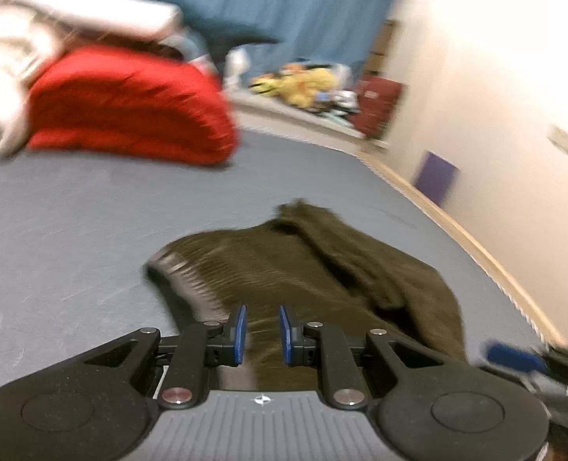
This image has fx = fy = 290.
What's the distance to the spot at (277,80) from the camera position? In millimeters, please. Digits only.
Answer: 1524
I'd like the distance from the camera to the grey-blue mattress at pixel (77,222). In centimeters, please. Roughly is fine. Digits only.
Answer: 42
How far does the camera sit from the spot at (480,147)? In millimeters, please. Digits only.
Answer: 1277
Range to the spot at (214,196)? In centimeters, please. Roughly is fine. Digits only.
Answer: 66
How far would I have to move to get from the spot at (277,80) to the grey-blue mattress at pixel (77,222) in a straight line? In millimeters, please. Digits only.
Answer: 1432
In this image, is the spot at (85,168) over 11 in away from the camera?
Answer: Yes.
